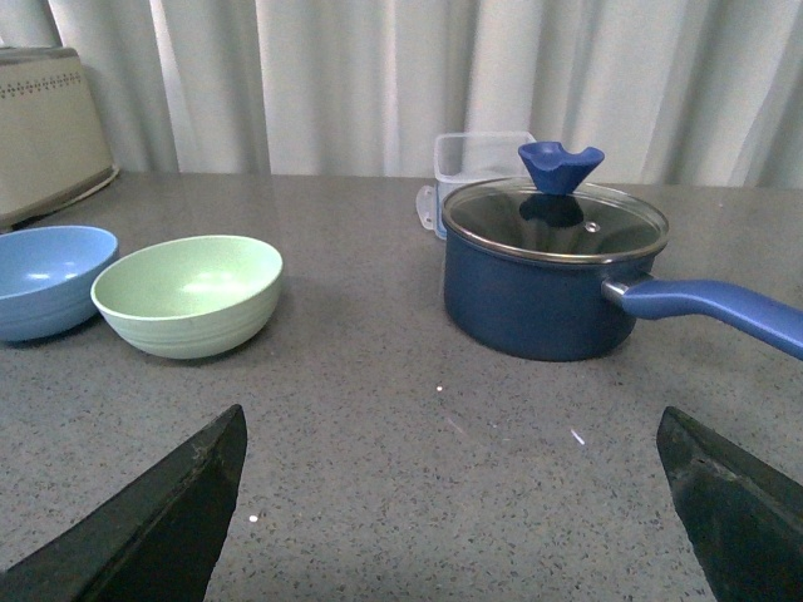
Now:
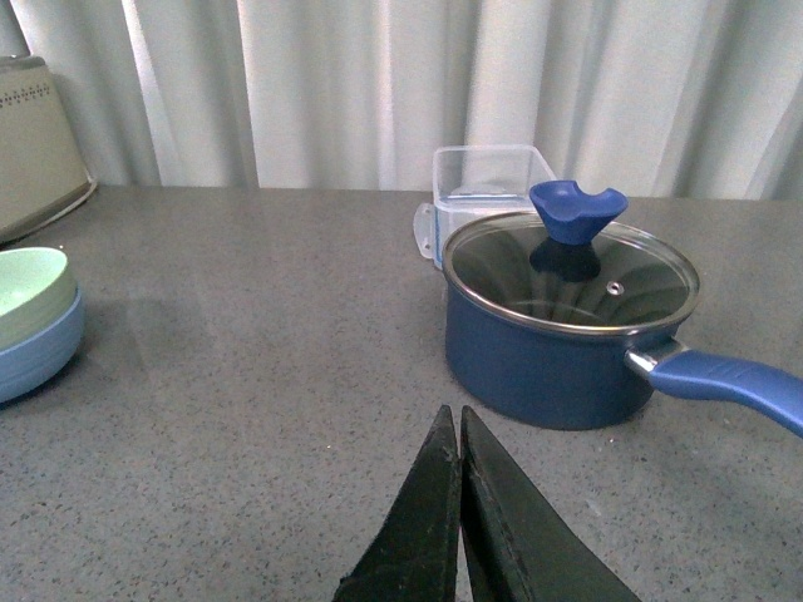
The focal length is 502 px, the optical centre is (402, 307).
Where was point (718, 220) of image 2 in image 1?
[701, 203]
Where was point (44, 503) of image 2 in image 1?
[88, 411]
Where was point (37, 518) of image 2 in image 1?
[83, 421]
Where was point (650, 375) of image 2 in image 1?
[622, 298]
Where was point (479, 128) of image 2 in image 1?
[478, 118]
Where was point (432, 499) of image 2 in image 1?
on the gripper
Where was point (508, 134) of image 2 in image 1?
[505, 124]
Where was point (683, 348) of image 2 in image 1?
[653, 278]
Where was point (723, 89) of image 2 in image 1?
[705, 83]
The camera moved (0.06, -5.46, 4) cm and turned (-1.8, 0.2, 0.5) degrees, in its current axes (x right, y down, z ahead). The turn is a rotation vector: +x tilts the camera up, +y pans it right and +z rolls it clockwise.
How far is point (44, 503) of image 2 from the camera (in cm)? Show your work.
Same point in image 1: (88, 411)
Lens distortion: small
Without the rotation = (88, 411) rotated by (1.8, -0.2, -0.5) degrees = (88, 398)
Parallax in y = 398 − 503 = -105 px
Pixels from centre = 398 − 307 = 91 px
Depth = (focal length × move down − pixels from centre × move ahead) ÷ parallax = (502 × (-5.46) − 91 × 4) ÷ (-105) = (-2740.92 − 364) ÷ (-105) = -3104.92 ÷ (-105) = 29.6 cm
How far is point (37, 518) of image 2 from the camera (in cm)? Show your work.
Same point in image 1: (83, 421)
Lens distortion: small
Without the rotation = (83, 421) rotated by (1.8, -0.2, -0.5) degrees = (84, 408)
Parallax in y = 408 − 518 = -110 px
Pixels from centre = 408 − 307 = 101 px
Depth = (focal length × move down − pixels from centre × move ahead) ÷ parallax = (502 × (-5.46) − 101 × 4) ÷ (-110) = (-2740.92 − 404) ÷ (-110) = -3144.92 ÷ (-110) = 28.6 cm
